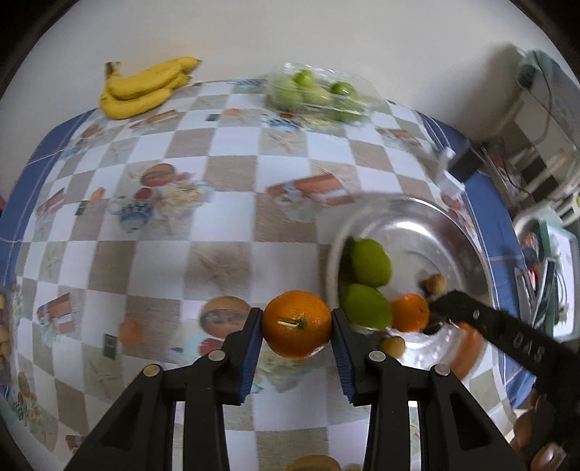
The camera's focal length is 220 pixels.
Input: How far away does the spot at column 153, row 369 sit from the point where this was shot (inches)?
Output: Approximately 2.5 inches
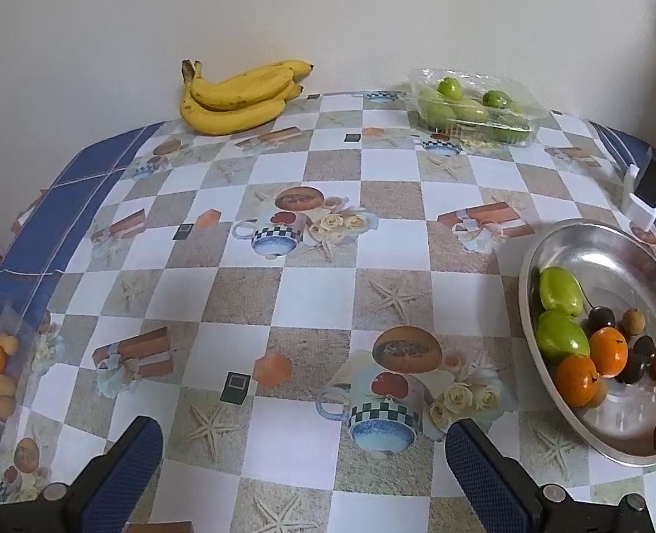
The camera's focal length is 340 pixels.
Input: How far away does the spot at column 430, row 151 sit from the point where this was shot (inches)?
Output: Approximately 15.9 inches
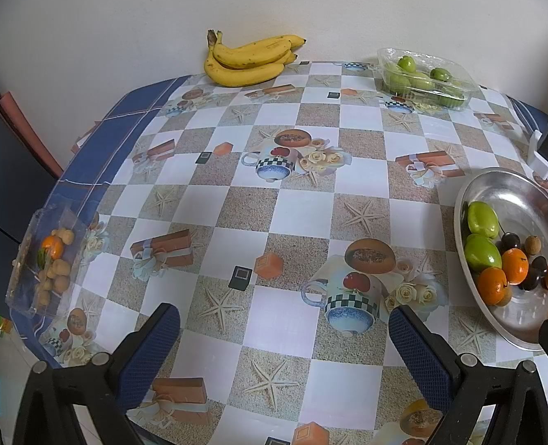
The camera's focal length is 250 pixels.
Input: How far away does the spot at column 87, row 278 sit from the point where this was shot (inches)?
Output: Approximately 11.5 inches
